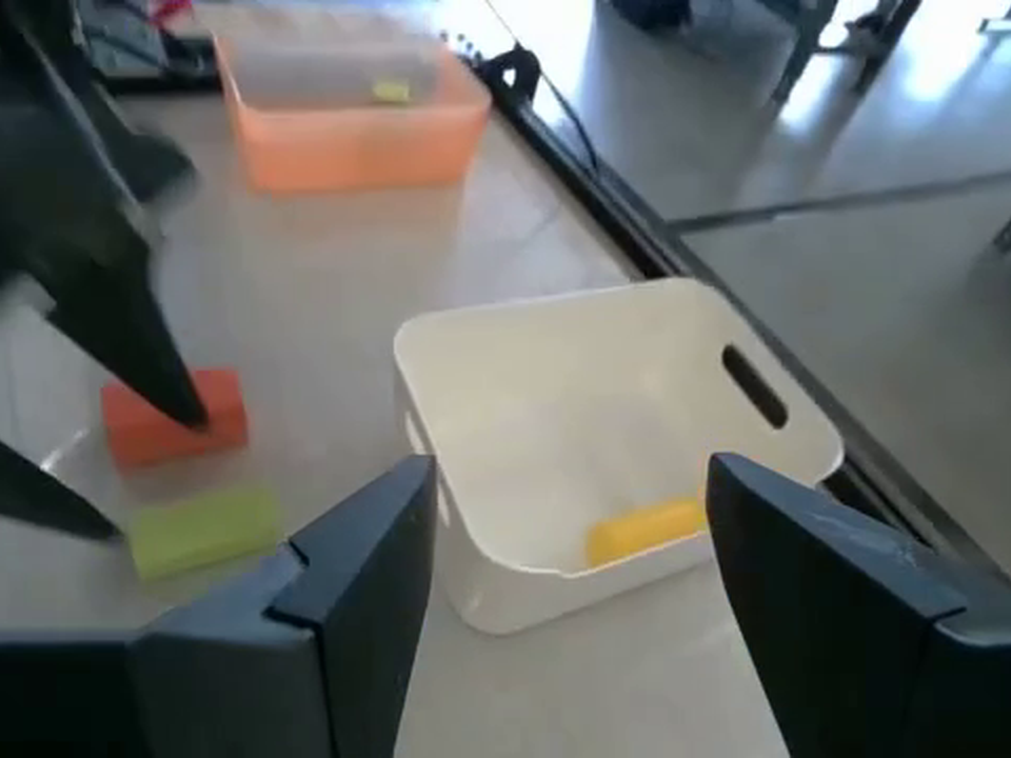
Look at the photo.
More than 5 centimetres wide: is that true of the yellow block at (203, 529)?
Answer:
No.
